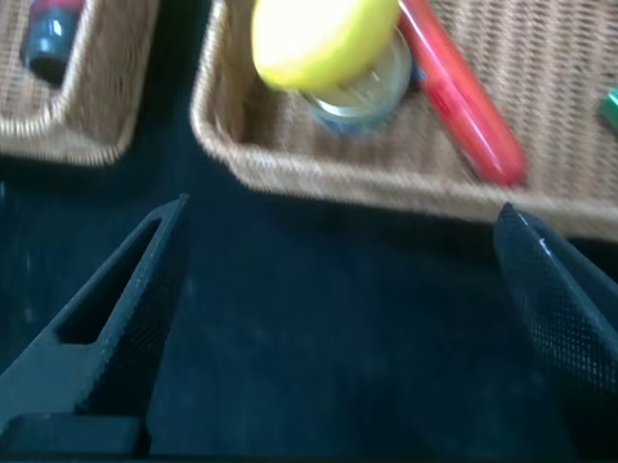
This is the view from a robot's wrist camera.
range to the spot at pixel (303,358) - 26.4 cm
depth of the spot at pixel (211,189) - 28.2 cm
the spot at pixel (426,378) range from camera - 25.5 cm
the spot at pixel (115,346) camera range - 7.8 cm
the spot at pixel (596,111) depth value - 26.1 cm
